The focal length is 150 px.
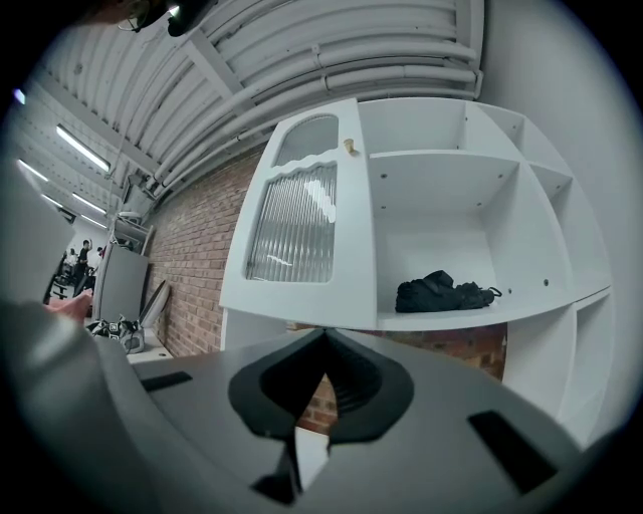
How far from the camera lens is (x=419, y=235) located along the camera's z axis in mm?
423

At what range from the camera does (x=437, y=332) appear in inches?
15.18

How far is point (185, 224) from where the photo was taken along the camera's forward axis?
3.729 ft

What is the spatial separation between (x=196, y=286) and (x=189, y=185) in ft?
5.343

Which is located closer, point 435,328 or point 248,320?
point 435,328

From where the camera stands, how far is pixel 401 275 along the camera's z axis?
0.406 m

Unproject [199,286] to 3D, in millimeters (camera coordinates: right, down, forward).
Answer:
(-787, 203, 788)

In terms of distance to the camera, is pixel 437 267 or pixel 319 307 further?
pixel 437 267

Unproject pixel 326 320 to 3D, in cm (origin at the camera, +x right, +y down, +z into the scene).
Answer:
(0.2, 9.0, 19.6)

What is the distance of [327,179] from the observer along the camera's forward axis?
284 mm

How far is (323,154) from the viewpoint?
0.302 metres

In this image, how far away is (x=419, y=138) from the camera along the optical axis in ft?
1.472

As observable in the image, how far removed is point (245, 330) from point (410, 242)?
20.03 inches

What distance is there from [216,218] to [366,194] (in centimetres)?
110.9

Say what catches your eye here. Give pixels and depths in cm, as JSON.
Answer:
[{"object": "door", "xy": [302, 232], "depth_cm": 26.4}, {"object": "small knob", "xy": [351, 148], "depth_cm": 26.7}]

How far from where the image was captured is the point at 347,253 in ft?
0.705

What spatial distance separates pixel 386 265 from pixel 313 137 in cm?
42.9

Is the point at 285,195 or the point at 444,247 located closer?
the point at 285,195
